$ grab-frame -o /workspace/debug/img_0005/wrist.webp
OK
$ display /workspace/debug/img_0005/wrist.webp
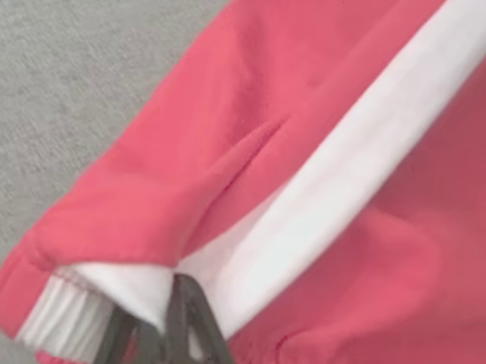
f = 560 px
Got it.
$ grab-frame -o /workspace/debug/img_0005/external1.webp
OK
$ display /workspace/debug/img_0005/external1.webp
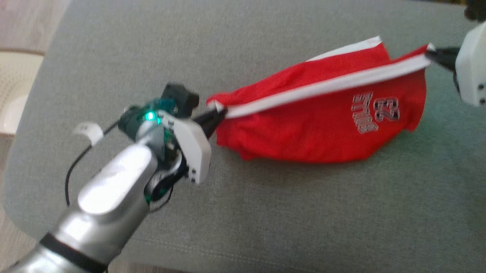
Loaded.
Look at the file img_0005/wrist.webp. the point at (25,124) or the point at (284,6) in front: point at (25,124)
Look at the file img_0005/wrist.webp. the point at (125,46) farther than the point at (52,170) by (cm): 4
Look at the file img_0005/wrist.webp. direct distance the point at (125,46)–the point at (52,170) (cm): 7
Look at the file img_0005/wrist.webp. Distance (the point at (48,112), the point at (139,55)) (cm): 5
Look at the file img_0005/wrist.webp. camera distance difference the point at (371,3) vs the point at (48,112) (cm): 5
